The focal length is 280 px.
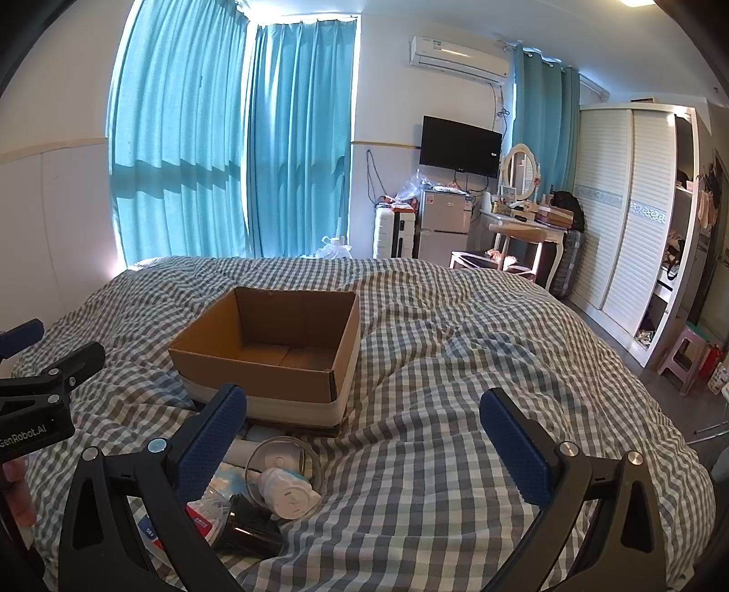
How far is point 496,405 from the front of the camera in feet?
0.294

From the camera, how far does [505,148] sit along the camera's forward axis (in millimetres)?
2055

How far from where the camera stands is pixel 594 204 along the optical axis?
189.1 centimetres

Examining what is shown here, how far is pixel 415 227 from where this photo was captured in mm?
2102

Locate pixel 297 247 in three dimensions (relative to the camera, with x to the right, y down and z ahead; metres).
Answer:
(-0.628, -0.556, 2.553)

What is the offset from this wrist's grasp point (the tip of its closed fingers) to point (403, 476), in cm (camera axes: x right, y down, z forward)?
(3.2, 11.1, 8.2)

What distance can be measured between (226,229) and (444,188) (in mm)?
1691

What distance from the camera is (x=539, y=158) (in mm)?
2034

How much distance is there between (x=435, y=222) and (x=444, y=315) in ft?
5.294

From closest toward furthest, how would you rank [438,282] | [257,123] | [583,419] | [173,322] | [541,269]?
[583,419] → [173,322] → [438,282] → [257,123] → [541,269]

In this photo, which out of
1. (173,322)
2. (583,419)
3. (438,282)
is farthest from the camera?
(438,282)

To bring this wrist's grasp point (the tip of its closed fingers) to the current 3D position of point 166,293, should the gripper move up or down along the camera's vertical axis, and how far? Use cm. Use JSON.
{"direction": "up", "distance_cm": 6.6}

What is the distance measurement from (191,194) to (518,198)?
2.592m

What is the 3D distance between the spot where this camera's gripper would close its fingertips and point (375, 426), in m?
0.195

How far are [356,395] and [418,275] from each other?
0.442 metres

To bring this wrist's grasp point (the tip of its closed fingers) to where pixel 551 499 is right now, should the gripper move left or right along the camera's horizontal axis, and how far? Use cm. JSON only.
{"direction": "right", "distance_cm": 4.4}

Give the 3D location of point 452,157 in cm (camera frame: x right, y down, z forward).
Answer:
(74.2, -126.0, 206.9)

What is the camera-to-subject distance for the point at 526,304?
1.761ft

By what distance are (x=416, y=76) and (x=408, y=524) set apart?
2703 mm

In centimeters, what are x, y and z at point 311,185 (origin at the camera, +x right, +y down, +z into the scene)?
(-47.0, -106.8, 229.1)

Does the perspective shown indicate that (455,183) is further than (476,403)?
Yes

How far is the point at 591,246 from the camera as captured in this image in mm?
2002

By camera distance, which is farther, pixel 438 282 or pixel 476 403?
pixel 438 282

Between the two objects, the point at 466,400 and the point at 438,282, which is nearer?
the point at 466,400

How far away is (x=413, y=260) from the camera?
78.8 centimetres

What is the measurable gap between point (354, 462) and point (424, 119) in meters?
2.414

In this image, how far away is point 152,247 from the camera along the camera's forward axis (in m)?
1.088
